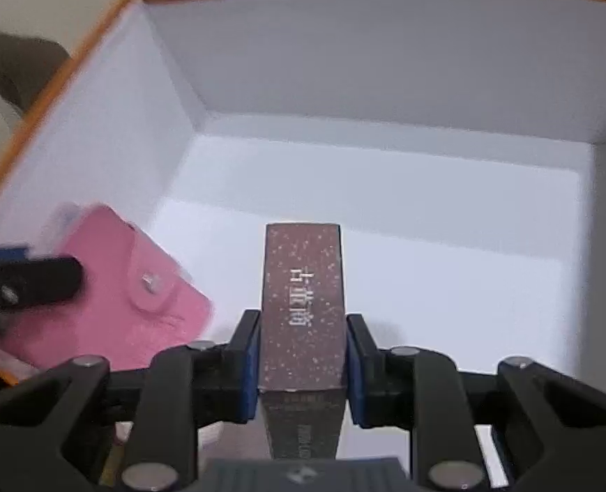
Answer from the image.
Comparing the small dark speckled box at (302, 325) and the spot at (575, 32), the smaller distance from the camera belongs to the small dark speckled box at (302, 325).
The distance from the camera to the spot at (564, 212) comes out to 0.258m.
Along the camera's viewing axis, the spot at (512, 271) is 0.254m out.
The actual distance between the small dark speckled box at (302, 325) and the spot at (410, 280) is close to 0.156m.
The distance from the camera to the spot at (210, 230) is 0.326m.
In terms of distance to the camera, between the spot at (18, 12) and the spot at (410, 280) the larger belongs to the spot at (18, 12).
